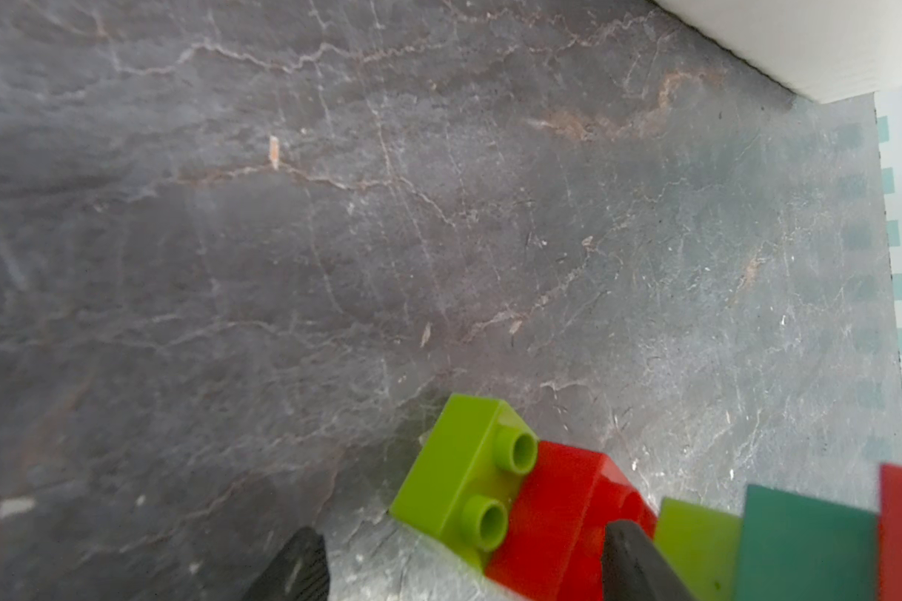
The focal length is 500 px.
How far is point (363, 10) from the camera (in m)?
0.12
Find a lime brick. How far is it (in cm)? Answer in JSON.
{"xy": [461, 485], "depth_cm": 10.7}
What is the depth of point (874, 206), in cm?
52.4
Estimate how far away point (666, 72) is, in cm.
22.8
